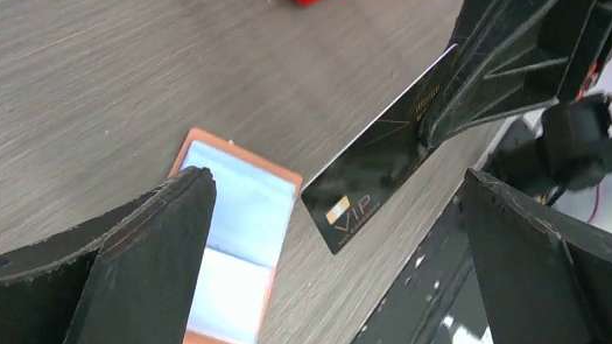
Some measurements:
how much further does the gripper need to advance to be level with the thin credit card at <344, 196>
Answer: Along the gripper's pointing direction, the thin credit card at <344, 196> lies ahead of the fingertips by 12 millimeters.
